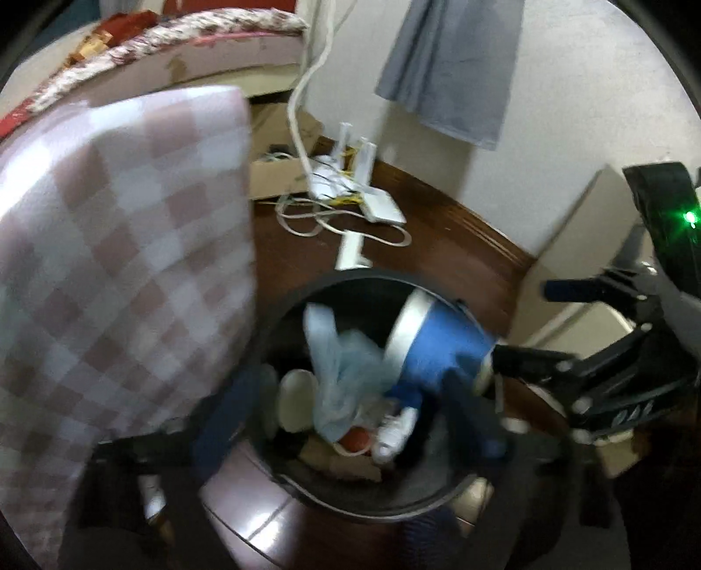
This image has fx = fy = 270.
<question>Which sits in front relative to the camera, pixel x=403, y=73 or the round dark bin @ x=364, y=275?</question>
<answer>The round dark bin @ x=364, y=275.</answer>
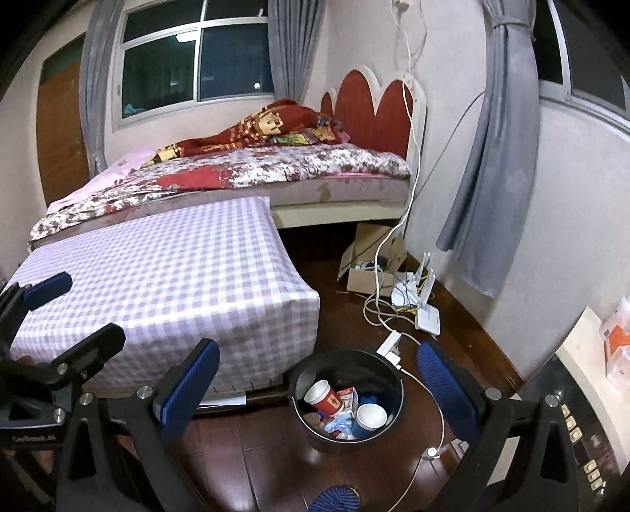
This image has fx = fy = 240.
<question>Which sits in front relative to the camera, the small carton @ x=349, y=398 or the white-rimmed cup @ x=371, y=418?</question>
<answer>The white-rimmed cup.</answer>
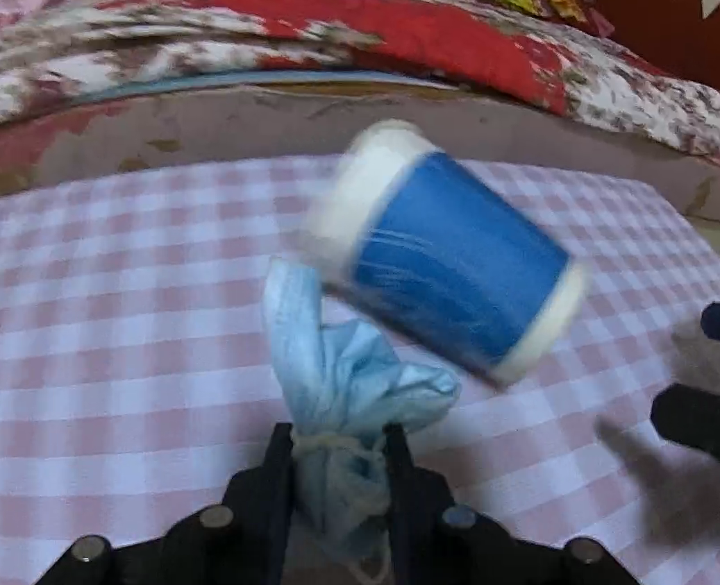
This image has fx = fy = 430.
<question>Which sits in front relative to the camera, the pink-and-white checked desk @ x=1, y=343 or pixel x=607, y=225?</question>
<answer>The pink-and-white checked desk @ x=1, y=343.</answer>
